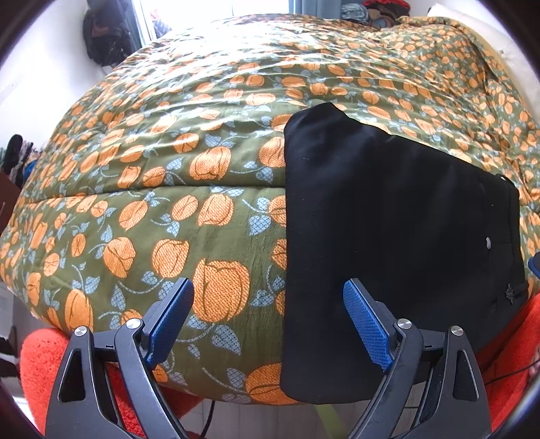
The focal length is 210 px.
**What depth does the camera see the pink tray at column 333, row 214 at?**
Pink tray not found.

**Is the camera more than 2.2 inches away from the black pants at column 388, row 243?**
Yes.

